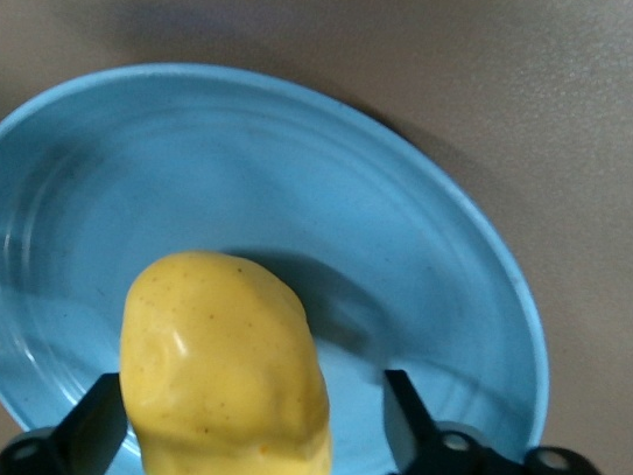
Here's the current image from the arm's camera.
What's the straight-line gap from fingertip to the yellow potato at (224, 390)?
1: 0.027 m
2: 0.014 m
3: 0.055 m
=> 3: 0.055 m
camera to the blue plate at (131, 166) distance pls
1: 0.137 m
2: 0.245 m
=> 1: 0.137 m
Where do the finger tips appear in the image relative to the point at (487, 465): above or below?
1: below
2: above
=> 2: above
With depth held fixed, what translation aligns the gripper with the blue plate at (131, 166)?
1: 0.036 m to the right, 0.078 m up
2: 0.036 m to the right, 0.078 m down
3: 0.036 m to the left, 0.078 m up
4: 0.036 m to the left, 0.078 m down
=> 3: 0.036 m to the left, 0.078 m up
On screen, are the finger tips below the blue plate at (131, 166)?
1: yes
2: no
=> 1: yes
